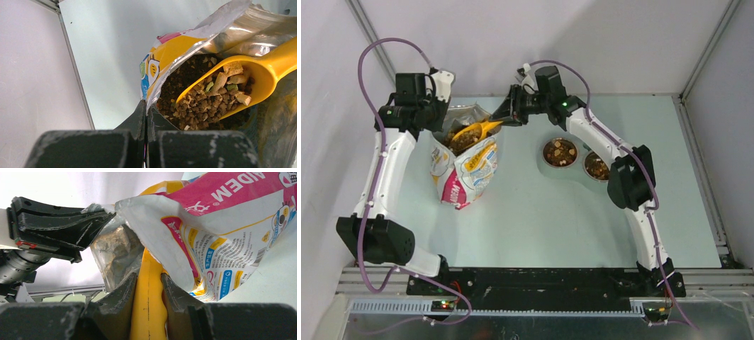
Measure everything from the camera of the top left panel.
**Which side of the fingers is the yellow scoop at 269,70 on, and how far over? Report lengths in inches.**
5 in right

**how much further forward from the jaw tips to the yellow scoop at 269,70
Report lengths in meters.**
About 0.02 m

